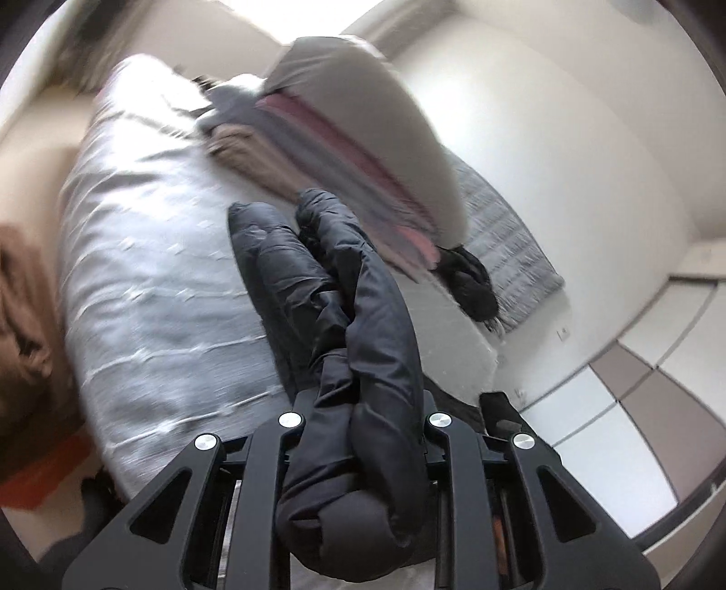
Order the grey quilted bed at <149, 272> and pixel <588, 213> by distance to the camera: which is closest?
grey quilted bed at <149, 272>
